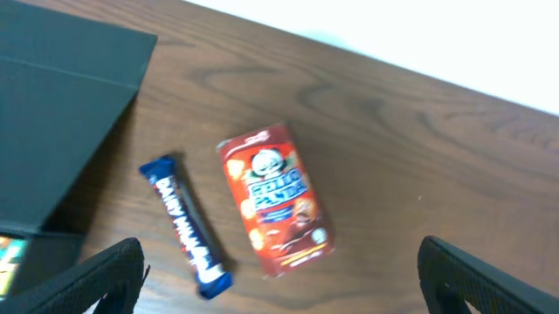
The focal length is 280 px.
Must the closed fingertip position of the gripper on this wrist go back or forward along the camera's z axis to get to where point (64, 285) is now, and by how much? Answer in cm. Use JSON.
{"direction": "back", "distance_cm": 3.0}

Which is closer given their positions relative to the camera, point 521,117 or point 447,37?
point 447,37

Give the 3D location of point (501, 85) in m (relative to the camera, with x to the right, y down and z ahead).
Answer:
(0.328, -0.103, 0.409)

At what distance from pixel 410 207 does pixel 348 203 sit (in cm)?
8.2

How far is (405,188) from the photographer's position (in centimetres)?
35.4

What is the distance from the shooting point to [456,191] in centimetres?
36.6

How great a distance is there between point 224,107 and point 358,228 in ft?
0.700

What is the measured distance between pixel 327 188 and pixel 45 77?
0.338 metres

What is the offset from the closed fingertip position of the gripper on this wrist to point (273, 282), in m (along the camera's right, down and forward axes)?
(-0.003, 0.098, 0.202)

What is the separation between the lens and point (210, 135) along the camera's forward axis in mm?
330

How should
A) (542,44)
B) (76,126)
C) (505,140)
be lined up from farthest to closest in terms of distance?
(505,140) > (542,44) > (76,126)

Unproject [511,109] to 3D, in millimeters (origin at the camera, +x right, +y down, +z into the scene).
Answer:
(353, -70, 422)

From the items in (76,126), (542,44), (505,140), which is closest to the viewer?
(76,126)

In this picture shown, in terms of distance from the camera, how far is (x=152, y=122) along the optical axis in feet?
1.055

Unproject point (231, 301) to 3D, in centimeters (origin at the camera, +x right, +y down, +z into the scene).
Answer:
(-4.5, 14.7, 28.4)

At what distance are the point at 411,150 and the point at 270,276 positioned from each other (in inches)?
9.43

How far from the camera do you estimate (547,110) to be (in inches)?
17.07

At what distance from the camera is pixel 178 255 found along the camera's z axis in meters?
0.288

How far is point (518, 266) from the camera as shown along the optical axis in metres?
0.351

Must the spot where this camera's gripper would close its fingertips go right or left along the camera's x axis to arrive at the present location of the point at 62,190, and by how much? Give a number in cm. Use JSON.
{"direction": "left", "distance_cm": 17.2}

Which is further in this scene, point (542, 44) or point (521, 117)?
point (521, 117)

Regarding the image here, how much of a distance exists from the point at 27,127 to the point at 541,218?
0.604 metres

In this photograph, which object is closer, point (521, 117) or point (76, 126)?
point (76, 126)

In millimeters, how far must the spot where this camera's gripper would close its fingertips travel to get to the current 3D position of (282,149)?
202

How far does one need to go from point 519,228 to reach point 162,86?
1.600 ft

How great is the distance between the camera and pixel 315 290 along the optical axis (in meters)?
0.301

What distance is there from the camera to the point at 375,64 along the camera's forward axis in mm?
401
